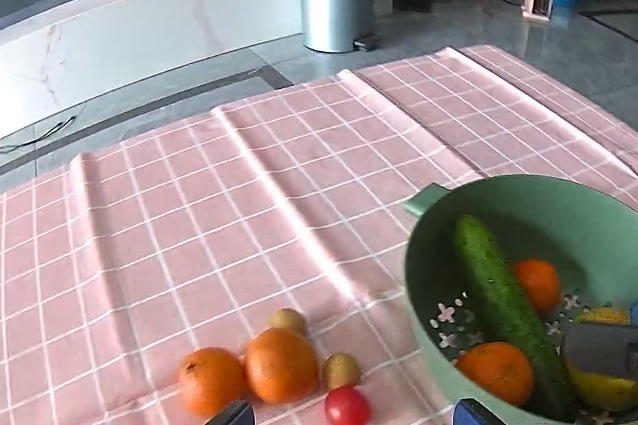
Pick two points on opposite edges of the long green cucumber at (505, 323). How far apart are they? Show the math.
Actual size ≈ 3.5 cm
Endpoints: (486, 335), (534, 308)
Apparent size = √((534 - 486)² + (335 - 308)²) = 55 px
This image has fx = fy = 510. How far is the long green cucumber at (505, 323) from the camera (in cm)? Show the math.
Depth = focal length × actual size / apparent size = 510 × 3.5 / 55 = 32.5 cm
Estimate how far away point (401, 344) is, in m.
0.348
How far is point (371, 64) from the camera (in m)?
1.543
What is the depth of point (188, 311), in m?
0.369
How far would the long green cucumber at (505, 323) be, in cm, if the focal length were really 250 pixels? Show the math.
Depth = focal length × actual size / apparent size = 250 × 3.5 / 55 = 15.9 cm
